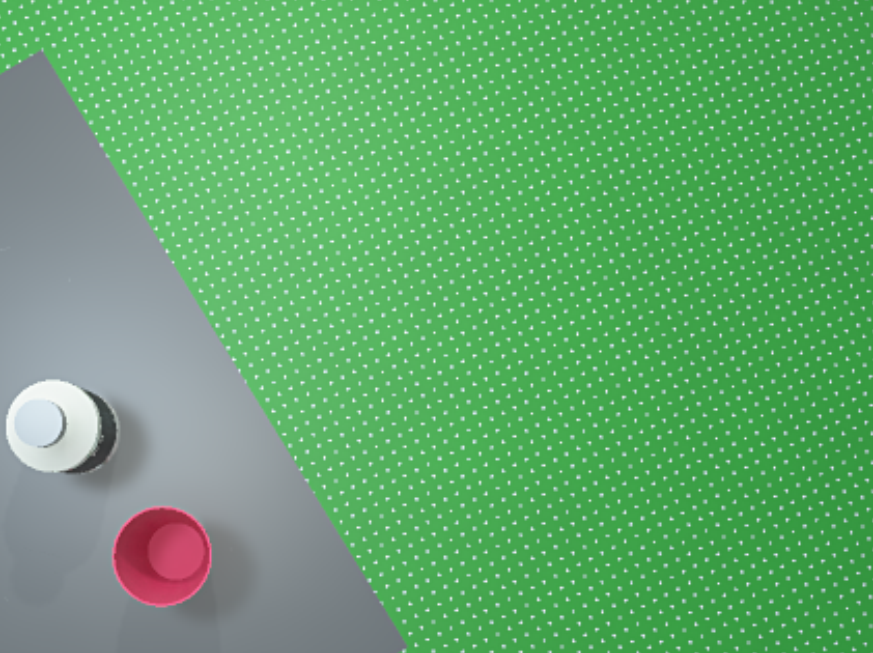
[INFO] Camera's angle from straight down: 9°
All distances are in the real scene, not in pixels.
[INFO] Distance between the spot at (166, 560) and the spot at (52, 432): 157 millimetres
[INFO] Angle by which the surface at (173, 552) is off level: 0°
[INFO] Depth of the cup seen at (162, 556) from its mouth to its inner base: 71 millimetres
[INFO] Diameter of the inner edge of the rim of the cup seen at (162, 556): 62 millimetres
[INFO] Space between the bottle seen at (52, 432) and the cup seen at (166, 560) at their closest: 48 millimetres
